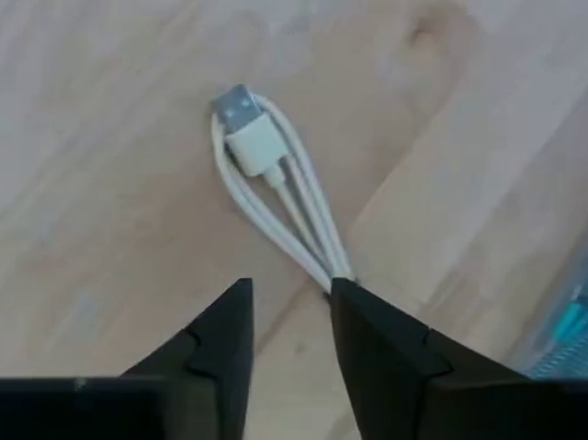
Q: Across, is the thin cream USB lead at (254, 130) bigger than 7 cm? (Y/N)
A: N
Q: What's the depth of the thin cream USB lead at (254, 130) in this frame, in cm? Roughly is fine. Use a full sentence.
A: In this image, the depth of the thin cream USB lead at (254, 130) is roughly 13 cm.
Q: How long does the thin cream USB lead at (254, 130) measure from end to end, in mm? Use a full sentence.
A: Judging from the image, the thin cream USB lead at (254, 130) is about 81 mm long.
